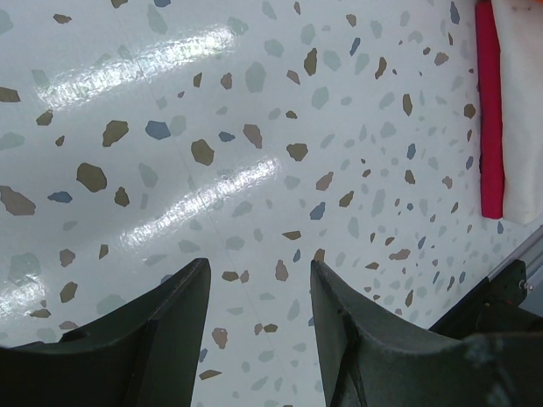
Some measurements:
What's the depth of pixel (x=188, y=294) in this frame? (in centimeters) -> 10.8 cm.
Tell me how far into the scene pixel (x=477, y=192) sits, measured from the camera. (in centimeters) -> 40.2 cm.
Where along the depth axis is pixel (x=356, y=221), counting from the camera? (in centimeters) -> 31.8 cm.
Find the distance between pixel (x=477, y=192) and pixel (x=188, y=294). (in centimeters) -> 40.4 cm.
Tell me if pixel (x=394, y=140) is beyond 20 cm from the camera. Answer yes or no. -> Yes.
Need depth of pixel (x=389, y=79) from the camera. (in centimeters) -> 30.4 cm.
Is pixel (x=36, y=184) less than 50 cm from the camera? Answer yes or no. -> Yes.
